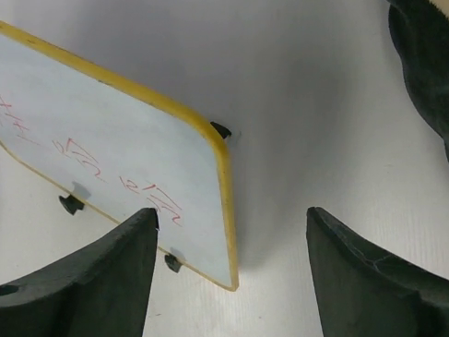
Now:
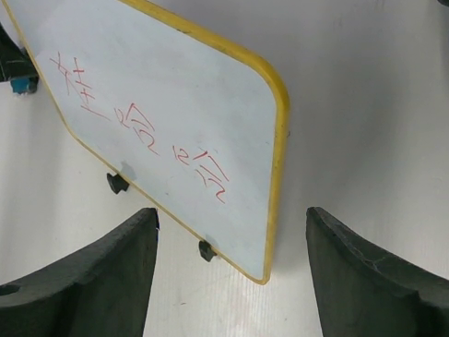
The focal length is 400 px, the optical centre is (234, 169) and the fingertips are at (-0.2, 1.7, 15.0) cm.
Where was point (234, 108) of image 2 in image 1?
[173, 152]
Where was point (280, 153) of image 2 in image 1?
[228, 193]
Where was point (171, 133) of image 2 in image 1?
[115, 166]
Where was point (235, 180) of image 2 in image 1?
[188, 209]
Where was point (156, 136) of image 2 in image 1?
[100, 167]
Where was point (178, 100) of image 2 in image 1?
[116, 140]
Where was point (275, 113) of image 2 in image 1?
[215, 162]
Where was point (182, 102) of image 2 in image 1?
[120, 142]
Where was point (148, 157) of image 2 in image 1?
[97, 184]
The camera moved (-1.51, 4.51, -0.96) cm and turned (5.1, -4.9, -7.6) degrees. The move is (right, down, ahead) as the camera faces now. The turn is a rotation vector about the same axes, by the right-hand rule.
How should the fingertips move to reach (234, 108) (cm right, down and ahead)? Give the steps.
Match in image 1: (173, 152)
Lens distortion: small
Corrected for the turn = (173, 152) rotated by (-5.1, 4.9, 7.6) degrees = (208, 182)
Shift in y = 182 - 108 = 74 px
Pixels from centre = 182 - 169 = 13 px
Depth = (focal length * move down - pixels from centre * move ahead) / shift = (400 * 4.51 - 13 * (-0.96)) / 74 = (1804 - (-12.48)) / 74 = 1816.48 / 74 = 24.5 cm
Right of the camera = (x - centre x) * depth / focal length = (234 - 234) * 24.5 / 400 = 0.0 cm
Down from the camera = (y - centre y) * depth / focal length = (108 - 169) * 24.5 / 400 = -3.7 cm
Offset = (right, down, depth) - fingertips = (0.0, -3.7, 24.5) - (-0.2, 1.7, 15.0) = (0.2, -5.4, 9.5) cm
If I closed now, would that point be between the fingertips? no
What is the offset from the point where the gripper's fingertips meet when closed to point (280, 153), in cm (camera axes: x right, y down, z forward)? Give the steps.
Match in image 1: (228, 193)
Lens distortion: small
Corrected for the turn = (228, 193) rotated by (-5.1, 4.9, 7.6) degrees = (257, 230)
Shift in y = 230 - 153 = 77 px
Pixels from centre = 230 - 169 = 61 px
Depth = (focal length * move down - pixels from centre * move ahead) / shift = (400 * 4.51 - 61 * (-0.96)) / 77 = (1804 - (-58.56)) / 77 = 1862.56 / 77 = 24.2 cm
Right of the camera = (x - centre x) * depth / focal length = (280 - 234) * 24.2 / 400 = 2.8 cm
Down from the camera = (y - centre y) * depth / focal length = (153 - 169) * 24.2 / 400 = -1.0 cm
Offset = (right, down, depth) - fingertips = (2.8, -1.0, 24.2) - (-0.2, 1.7, 15.0) = (3.0, -2.7, 9.2) cm
If I closed now, would that point be between the fingertips? no
